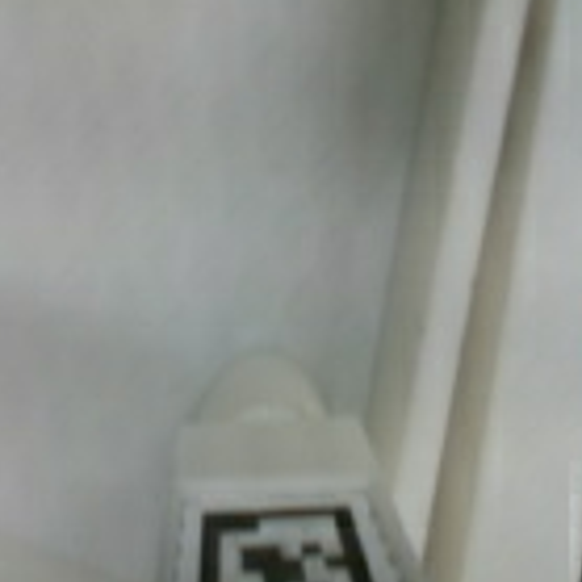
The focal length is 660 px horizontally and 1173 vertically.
Input: How long would a straight line from the spot at pixel x=56, y=119 to the spot at pixel x=43, y=14 be? (Unit: centimeters) Round it.
Output: approximately 1cm
Input: between the spot at pixel x=144, y=546 and the spot at pixel x=512, y=286 which is further from camera
Output: the spot at pixel x=144, y=546
Input: What's the z-distance of the spot at pixel x=56, y=119 from the camera? (Unit: centimeters) Round it.
Output: approximately 13cm
Input: Guess how far the spot at pixel x=43, y=14 is from the lens. (Unit: centimeters) Round it.
Output: approximately 13cm
Input: What's the distance from my viewpoint to the spot at pixel x=395, y=320? (Unit: centimeters) Round it.
Output: approximately 13cm
